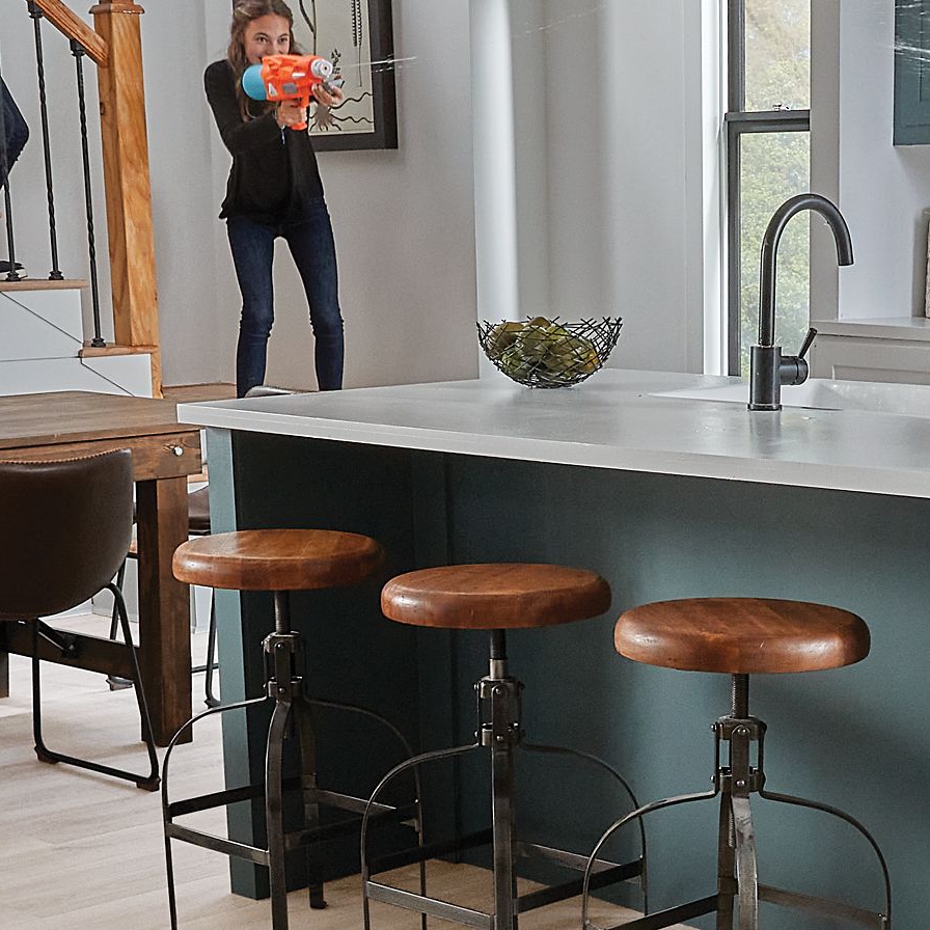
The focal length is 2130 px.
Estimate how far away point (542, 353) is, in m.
3.369
